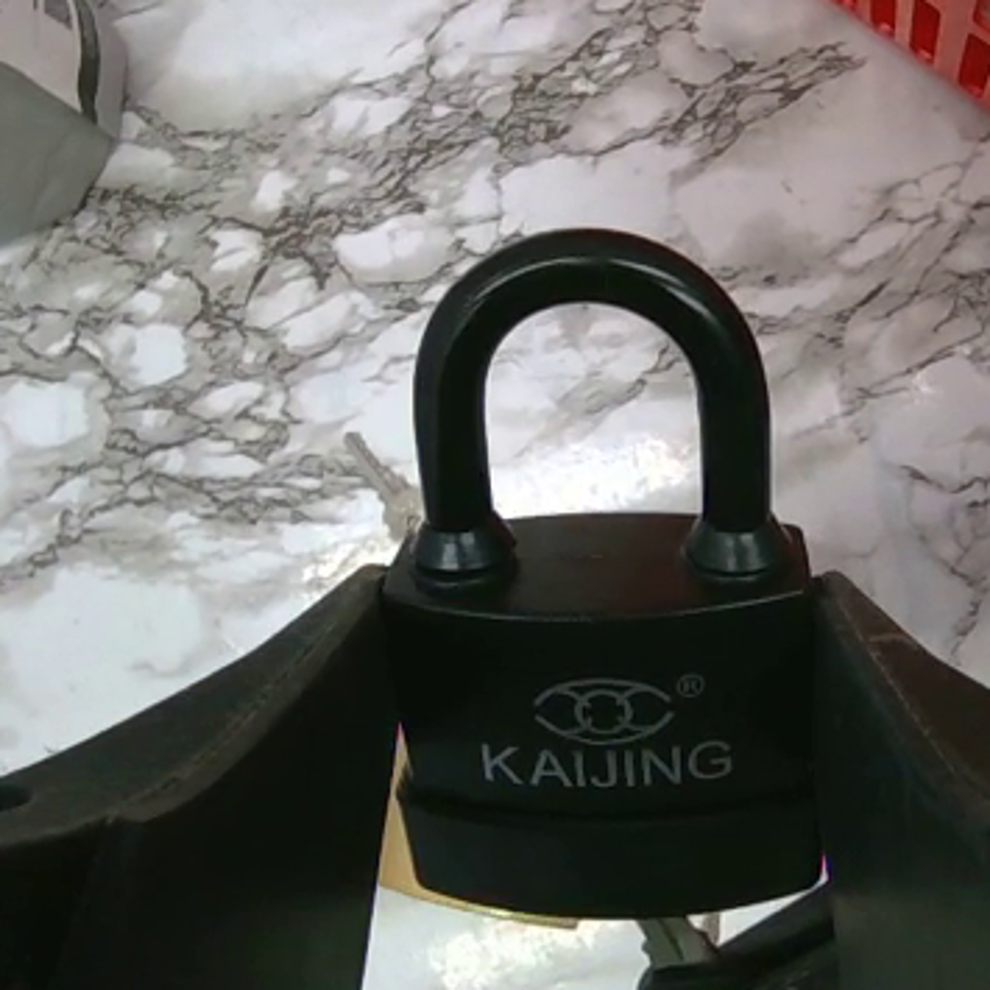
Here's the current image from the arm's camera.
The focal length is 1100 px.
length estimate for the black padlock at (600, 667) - 8.2 cm
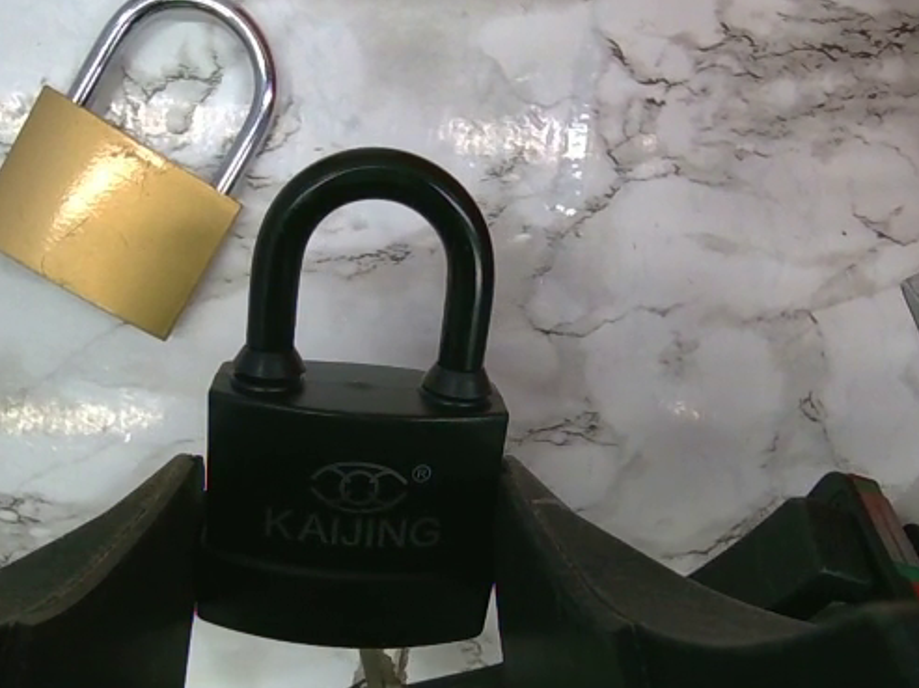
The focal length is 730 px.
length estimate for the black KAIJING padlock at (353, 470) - 8.7 cm
